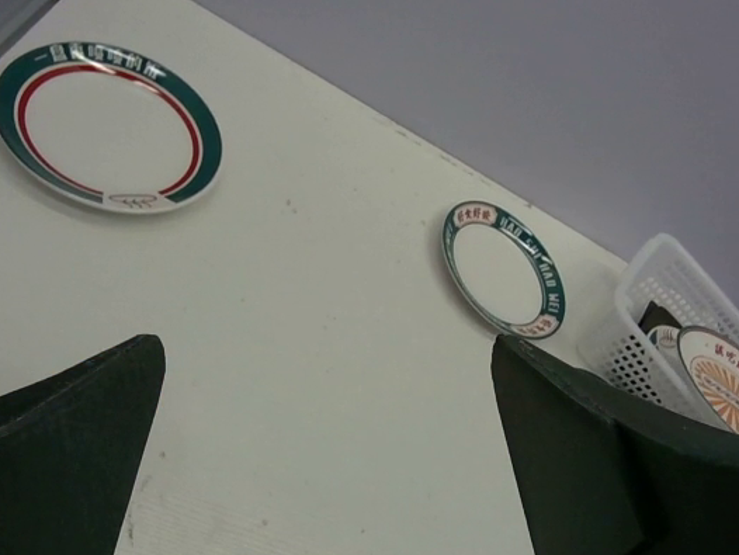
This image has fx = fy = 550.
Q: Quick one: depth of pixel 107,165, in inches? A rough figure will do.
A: 19 inches or so.
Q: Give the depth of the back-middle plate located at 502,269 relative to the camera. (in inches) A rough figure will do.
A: 28 inches or so.
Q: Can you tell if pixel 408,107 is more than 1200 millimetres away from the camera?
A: No.
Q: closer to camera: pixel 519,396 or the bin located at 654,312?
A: Pixel 519,396 is nearer the lens.
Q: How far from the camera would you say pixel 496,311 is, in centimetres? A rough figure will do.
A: It's 66 centimetres away.
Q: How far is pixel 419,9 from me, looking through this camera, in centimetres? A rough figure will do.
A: About 64 centimetres from the camera.
